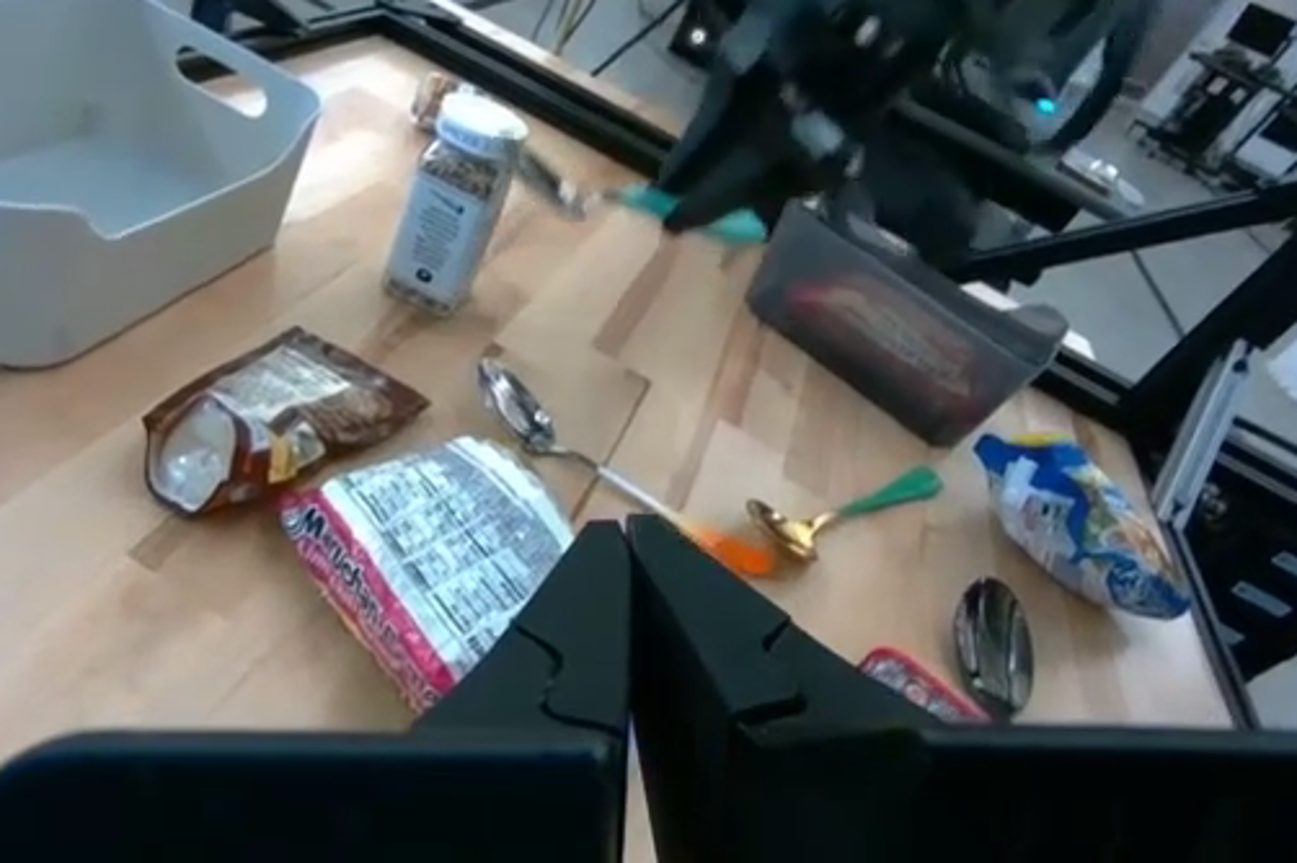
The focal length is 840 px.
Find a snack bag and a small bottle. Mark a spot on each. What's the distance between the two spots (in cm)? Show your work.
Snack bag: at (1070, 523), depth ≈ 43.3 cm
Small bottle: at (468, 161), depth ≈ 40.5 cm
Gap in the image plane ≈ 35.9 cm
Depth gap = 43.3 - 40.5 = 2.8 cm
Straight-line distance = √(gap in the image plane² + depth gap²) = √(35.9² + 2.8²) = 36.0 cm
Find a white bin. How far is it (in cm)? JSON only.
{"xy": [27, 182], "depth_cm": 41.3}
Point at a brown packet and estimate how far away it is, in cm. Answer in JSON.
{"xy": [285, 409], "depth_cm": 34.4}
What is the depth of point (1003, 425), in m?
0.62
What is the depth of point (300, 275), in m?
0.44
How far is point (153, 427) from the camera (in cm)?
30.5
